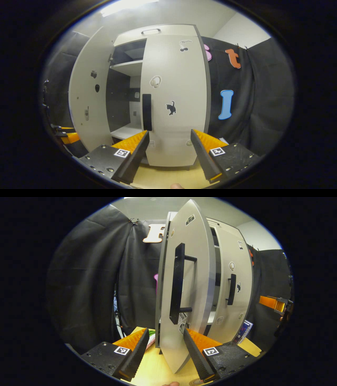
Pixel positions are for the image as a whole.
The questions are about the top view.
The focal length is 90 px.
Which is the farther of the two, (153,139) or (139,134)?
(153,139)

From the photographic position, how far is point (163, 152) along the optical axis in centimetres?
26.8

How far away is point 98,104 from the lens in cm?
30.7

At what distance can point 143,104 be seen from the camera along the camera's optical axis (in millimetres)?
258

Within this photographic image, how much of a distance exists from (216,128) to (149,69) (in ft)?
2.704

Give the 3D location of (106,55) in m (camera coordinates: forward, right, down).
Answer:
(0.313, -0.338, -0.255)

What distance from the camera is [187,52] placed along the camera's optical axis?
0.901 ft

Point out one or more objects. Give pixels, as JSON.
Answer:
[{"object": "bright ceiling lamp", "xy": [126, 4]}, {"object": "plain white wall", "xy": [244, 33]}]

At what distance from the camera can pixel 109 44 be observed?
0.304 metres

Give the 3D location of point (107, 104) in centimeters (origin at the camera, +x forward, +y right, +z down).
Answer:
(38.4, -34.4, 5.1)

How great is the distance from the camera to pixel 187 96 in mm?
270

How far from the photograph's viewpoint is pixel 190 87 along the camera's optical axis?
0.887 feet

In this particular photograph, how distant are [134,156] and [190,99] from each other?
24.2 cm

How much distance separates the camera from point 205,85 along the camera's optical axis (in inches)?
10.71

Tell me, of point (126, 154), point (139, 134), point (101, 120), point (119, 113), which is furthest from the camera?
point (119, 113)

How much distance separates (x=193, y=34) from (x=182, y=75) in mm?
316

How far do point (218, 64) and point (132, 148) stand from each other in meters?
0.862

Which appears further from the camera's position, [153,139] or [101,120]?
[101,120]
